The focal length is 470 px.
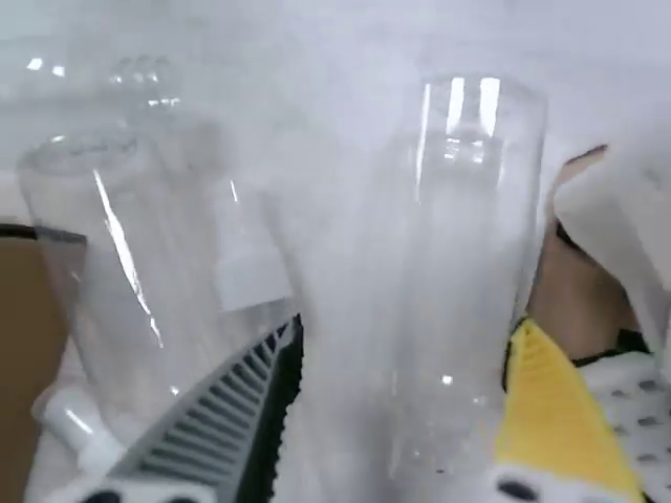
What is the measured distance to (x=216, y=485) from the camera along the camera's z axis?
0.079 meters

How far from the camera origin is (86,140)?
0.615 ft

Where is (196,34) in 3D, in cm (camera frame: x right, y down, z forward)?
(-5.6, -8.8, 19.0)

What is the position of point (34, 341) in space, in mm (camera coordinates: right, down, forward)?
(-115, 34, 180)

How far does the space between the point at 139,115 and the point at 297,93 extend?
0.209 feet

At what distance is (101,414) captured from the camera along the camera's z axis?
18.1 cm

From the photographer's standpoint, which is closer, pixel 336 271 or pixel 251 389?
pixel 251 389

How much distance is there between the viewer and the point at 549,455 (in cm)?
8.4

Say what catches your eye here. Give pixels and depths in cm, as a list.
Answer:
- held bottle (461, 241): 17.2 cm

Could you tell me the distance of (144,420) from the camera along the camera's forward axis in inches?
7.09

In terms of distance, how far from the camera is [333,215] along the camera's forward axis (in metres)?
0.180

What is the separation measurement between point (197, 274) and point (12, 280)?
0.217 feet

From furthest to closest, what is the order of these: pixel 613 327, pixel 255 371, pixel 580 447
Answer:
1. pixel 613 327
2. pixel 255 371
3. pixel 580 447

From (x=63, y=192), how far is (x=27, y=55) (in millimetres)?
61

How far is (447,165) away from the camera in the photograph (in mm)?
176

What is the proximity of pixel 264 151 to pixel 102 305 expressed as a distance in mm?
87

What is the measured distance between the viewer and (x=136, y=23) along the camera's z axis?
0.632 ft
